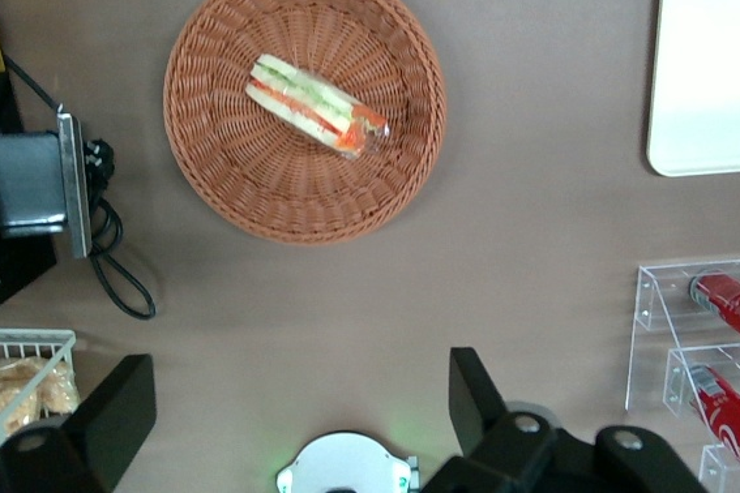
The fingertips would come level with the basket at (319, 16) after a forward move of 410 mm.
The lateral correction needed for the basket at (319, 16) is to the left.
On the wrist cam picture, the basket at (319, 16) is away from where the fingers aim, vertically, by 169 mm up.
